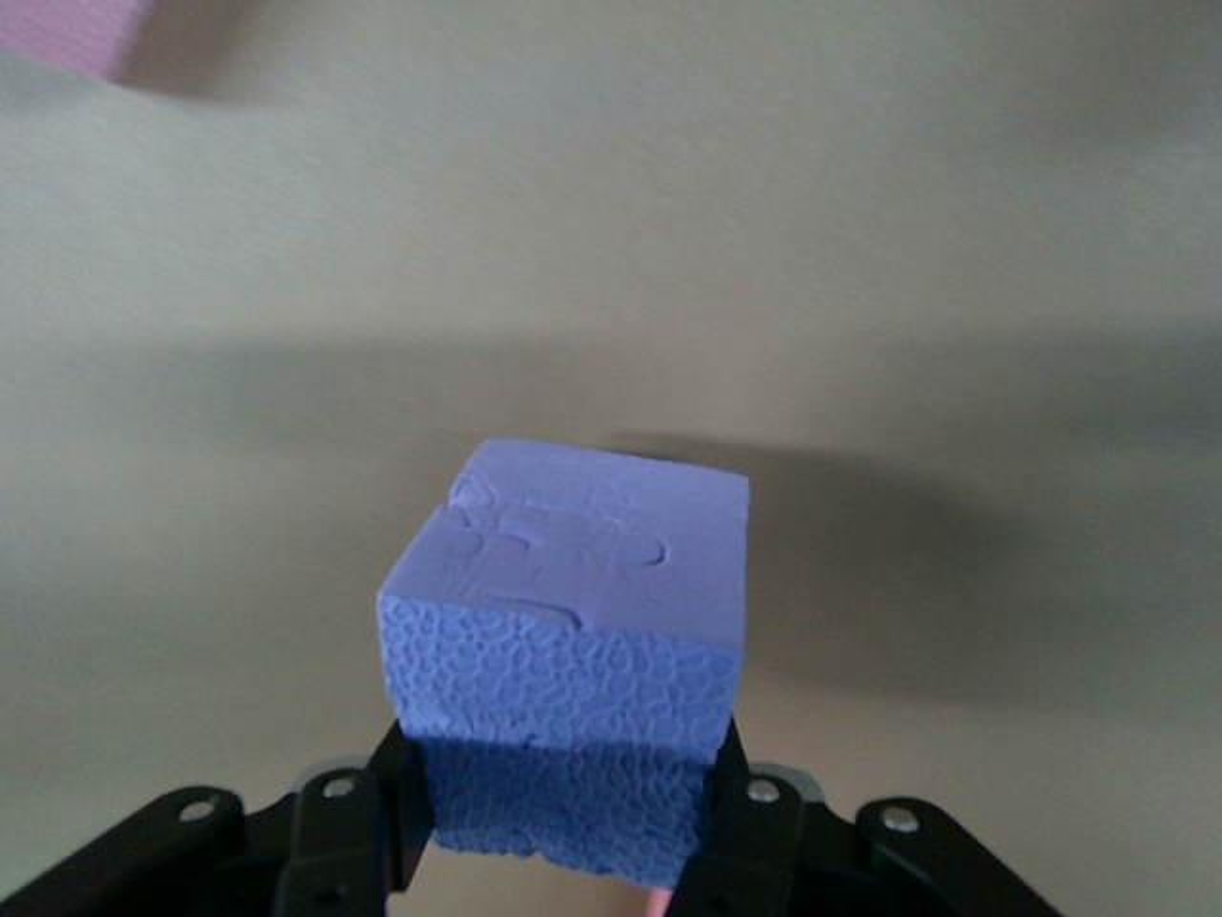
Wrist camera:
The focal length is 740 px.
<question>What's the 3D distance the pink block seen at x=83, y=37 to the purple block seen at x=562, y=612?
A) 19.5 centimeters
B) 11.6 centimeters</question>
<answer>A) 19.5 centimeters</answer>
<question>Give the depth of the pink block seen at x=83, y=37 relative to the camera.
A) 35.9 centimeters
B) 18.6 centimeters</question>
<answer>B) 18.6 centimeters</answer>
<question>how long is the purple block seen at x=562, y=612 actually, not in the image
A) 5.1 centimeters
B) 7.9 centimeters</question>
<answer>B) 7.9 centimeters</answer>
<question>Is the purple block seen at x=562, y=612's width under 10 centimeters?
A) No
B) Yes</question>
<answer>B) Yes</answer>
